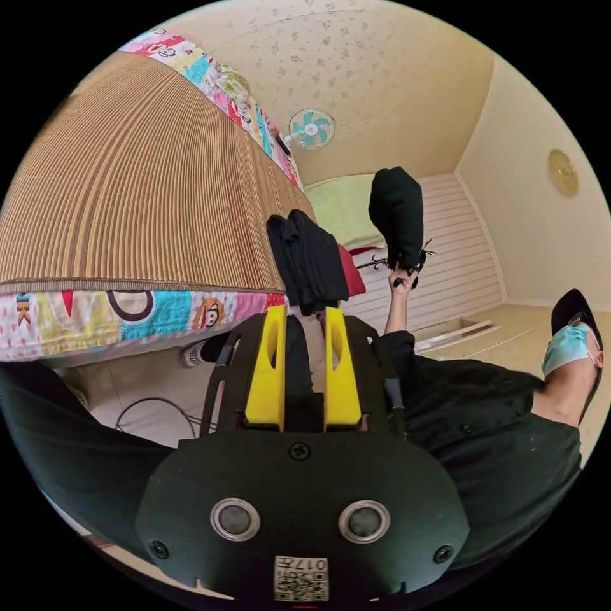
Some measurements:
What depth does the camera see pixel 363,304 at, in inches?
Around 101 inches
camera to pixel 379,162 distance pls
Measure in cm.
Around 166 centimeters
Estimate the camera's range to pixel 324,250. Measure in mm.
Around 590 millimeters
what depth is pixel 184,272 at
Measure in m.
Around 0.26 meters
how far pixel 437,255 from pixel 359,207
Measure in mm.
Around 1359 millimeters
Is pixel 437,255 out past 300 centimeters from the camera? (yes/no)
No
